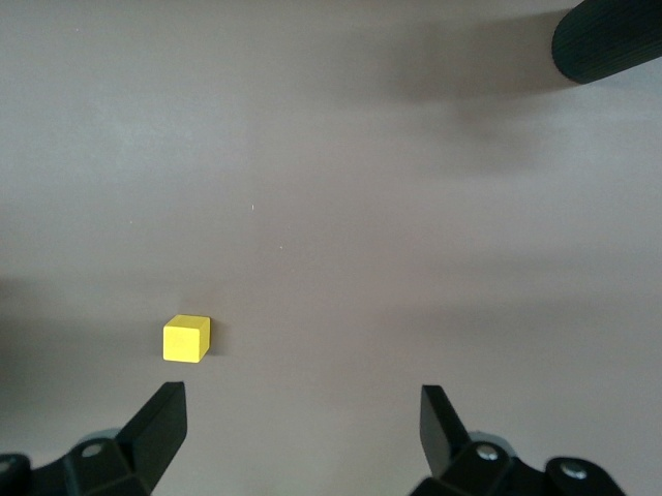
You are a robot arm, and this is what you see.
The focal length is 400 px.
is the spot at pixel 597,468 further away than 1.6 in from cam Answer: yes
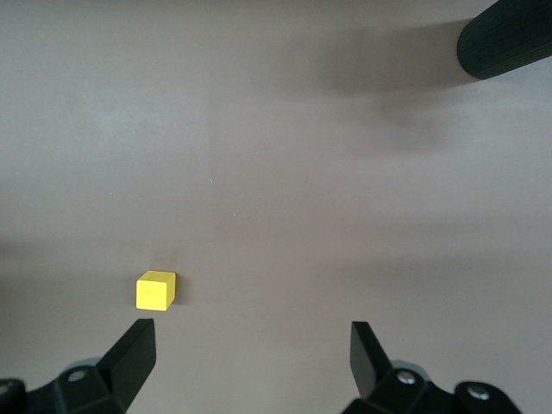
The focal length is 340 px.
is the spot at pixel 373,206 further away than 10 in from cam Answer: yes
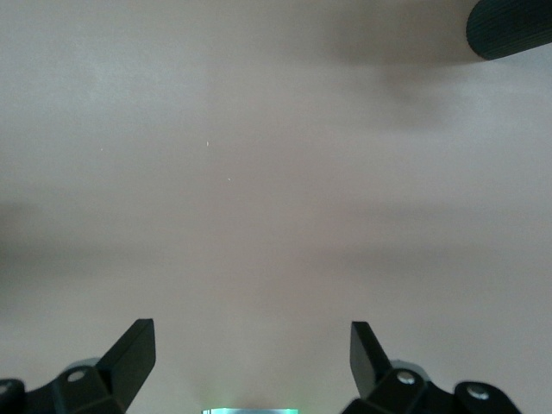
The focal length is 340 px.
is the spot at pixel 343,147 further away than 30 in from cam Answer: no
